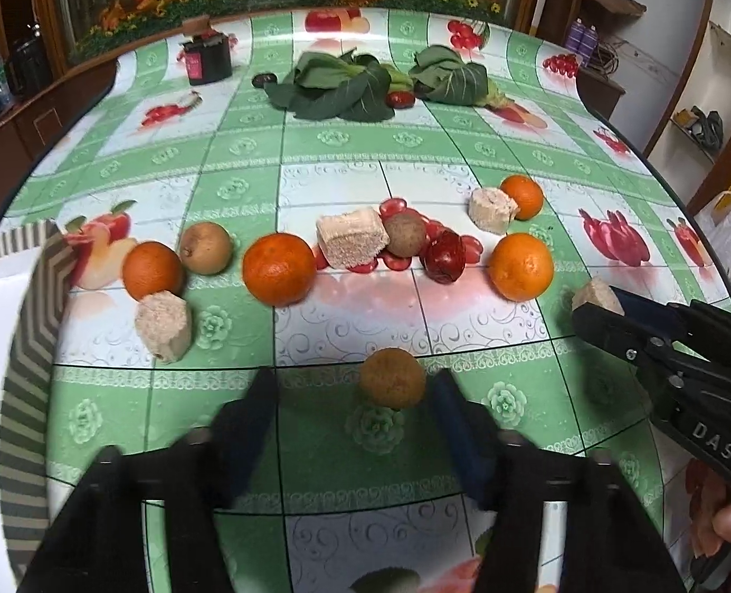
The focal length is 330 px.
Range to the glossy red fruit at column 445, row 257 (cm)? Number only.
15.0
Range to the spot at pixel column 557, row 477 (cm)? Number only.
6.3
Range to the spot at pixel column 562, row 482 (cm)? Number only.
6.2
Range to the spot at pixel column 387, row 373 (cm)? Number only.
11.3
